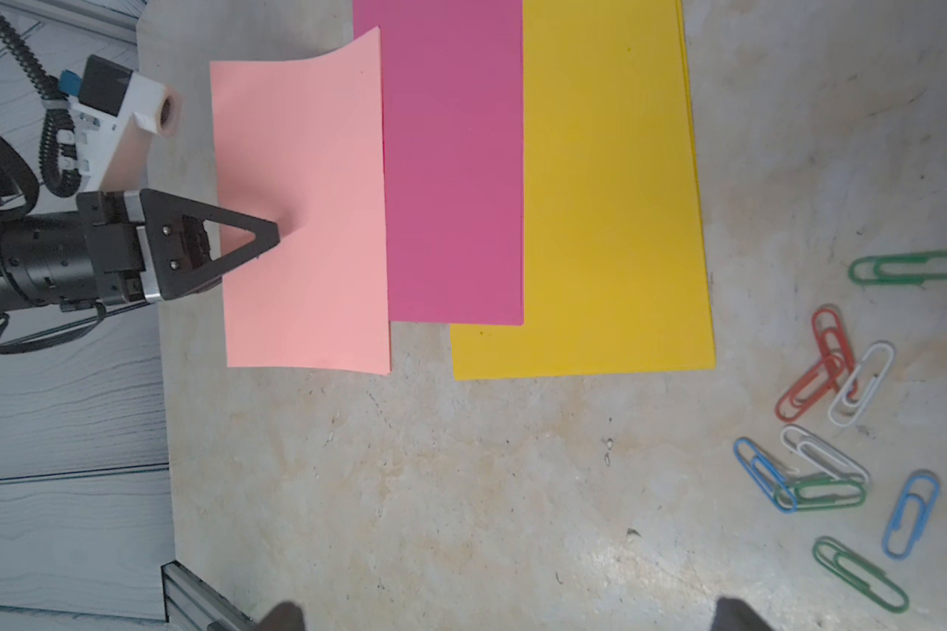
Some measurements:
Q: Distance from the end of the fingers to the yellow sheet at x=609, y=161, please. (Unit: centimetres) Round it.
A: Distance is 17 cm.
